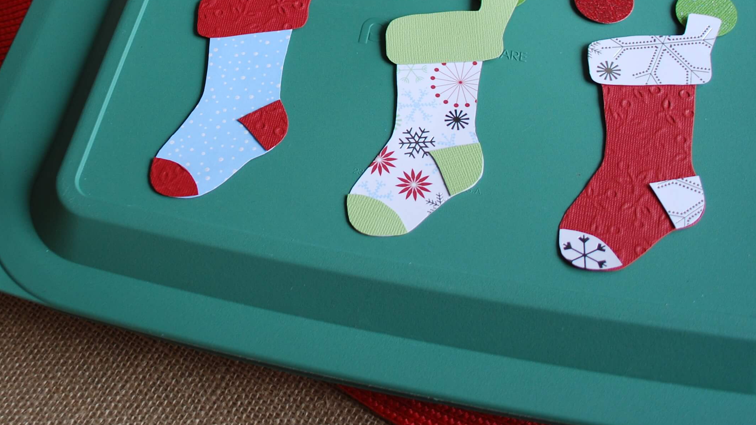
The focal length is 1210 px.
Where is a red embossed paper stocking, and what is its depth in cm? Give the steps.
Position in the image: (641, 147)
Edges: (608, 269), (688, 14)
Size in the image = √((688 - 608)² + (269 - 14)²) = 267 px
Real size ≈ 9.8 cm
Distance = focal length × real size / size in the image = 1210 × 9.8 / 267 = 44.4 cm
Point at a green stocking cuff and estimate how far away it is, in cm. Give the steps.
Position in the image: (452, 32)
Edges: (387, 50), (512, 12)
Size in the image = √((512 - 387)² + (50 - 12)²) = 131 px
Real size ≈ 5.1 cm
Distance = focal length × real size / size in the image = 1210 × 5.1 / 131 = 47.1 cm
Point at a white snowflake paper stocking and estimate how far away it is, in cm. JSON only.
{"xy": [431, 116], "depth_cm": 45.9}
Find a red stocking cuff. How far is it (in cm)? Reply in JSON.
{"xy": [260, 6], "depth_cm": 48.7}
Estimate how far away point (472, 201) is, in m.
0.44
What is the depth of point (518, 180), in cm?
44.7
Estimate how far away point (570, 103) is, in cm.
45.8
